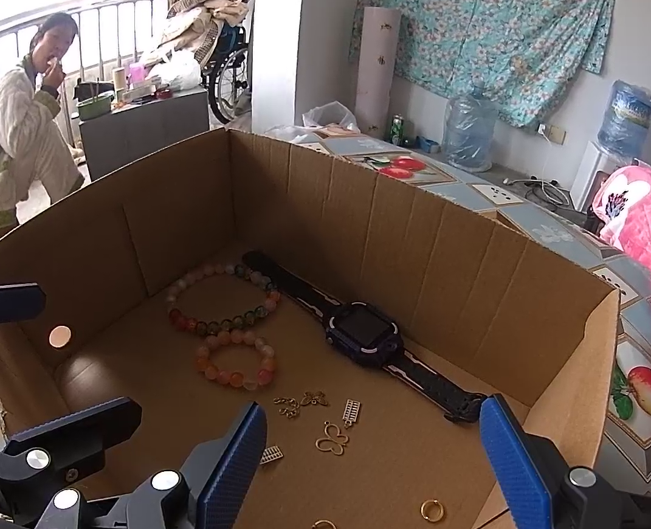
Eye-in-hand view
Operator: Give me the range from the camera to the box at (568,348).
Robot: 0.19 m
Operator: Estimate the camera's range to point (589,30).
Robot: 1.33 m
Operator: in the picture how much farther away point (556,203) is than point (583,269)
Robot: 1.50 m
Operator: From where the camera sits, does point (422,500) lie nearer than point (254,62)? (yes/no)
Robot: Yes
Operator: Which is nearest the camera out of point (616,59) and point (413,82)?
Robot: Point (616,59)
